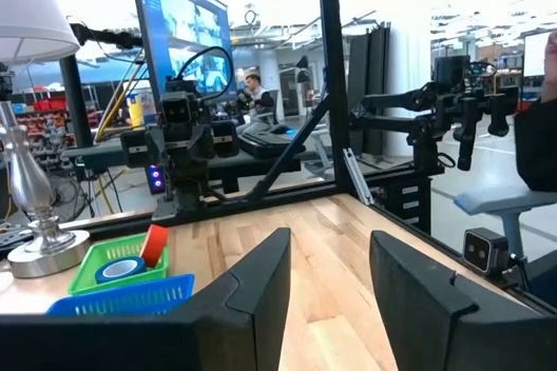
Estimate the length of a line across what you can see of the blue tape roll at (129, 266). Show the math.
True size ≈ 6.5 cm
Opposite edges: (95, 275), (143, 262)
Apparent size = √((143 − 95)² + (275 − 262)²) = 50 px
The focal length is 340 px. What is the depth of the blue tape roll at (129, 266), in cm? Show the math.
Depth = focal length × true size / apparent size = 340 × 6.5 / 50 = 44.2 cm
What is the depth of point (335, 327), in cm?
33.1
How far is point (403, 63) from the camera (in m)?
3.374
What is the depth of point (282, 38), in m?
3.677
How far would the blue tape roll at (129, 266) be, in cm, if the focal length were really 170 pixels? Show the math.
Depth = focal length × true size / apparent size = 170 × 6.5 / 50 = 22.1 cm
